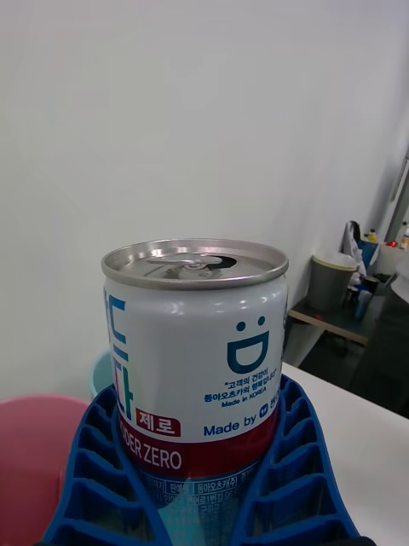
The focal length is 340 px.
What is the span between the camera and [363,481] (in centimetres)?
56.2

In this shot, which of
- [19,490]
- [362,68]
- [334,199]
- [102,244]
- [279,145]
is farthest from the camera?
[334,199]

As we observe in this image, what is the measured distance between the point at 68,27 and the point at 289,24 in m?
0.583

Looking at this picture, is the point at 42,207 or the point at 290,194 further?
the point at 290,194

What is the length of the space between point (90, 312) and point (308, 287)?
4.417 feet

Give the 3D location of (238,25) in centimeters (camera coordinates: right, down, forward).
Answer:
(6.1, -43.9, 58.3)

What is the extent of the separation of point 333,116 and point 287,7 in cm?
55.9

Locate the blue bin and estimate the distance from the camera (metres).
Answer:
(100, 376), 0.403 metres

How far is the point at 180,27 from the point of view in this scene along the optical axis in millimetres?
474

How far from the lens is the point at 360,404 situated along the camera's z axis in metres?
0.768

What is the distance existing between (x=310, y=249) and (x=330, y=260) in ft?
0.409

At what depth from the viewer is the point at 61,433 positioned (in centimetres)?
34.9

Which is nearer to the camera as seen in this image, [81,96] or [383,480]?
[81,96]

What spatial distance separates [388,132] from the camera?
224.0cm

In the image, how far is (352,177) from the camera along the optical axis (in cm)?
175.8

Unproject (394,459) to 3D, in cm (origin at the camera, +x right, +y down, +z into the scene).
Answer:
(35.8, 34.4, 61.9)

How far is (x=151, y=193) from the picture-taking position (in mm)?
534

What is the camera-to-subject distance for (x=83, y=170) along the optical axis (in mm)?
416

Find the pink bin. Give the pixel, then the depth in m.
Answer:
(35, 461), 0.353 m
